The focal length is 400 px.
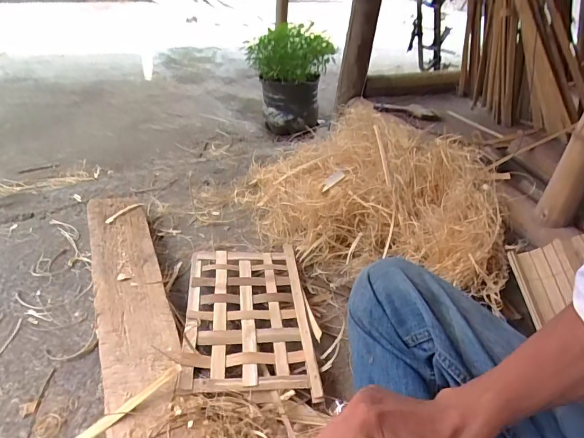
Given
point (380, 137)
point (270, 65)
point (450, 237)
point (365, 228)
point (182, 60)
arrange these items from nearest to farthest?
point (450, 237), point (365, 228), point (380, 137), point (270, 65), point (182, 60)

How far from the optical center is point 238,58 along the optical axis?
2357mm

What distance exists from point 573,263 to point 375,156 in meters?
0.496

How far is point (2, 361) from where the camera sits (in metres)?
0.678

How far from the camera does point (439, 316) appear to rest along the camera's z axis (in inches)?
18.71

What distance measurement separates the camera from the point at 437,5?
1.377 metres

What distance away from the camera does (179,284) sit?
85.1cm

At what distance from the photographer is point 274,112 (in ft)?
5.169

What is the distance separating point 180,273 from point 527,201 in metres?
0.764

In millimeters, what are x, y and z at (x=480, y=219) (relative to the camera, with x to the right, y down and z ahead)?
(383, 1, 811)

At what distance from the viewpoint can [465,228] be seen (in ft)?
2.593

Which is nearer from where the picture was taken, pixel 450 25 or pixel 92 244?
pixel 92 244

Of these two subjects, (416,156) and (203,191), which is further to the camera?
(203,191)

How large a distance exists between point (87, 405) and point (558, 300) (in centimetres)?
80.6

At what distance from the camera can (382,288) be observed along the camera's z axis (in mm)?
496

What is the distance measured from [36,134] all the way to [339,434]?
153.8 centimetres

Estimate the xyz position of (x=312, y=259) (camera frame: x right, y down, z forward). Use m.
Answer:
(0.049, 0.095, 0.929)

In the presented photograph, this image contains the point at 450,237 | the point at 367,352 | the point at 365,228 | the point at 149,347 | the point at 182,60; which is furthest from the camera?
the point at 182,60

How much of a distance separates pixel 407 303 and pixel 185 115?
1.431 metres

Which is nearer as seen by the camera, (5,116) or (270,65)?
(270,65)

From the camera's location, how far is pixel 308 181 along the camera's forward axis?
1.046 metres

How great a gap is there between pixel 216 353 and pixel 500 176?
0.694m

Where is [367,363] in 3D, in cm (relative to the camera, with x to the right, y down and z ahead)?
(9.3, 17.9, 49.4)
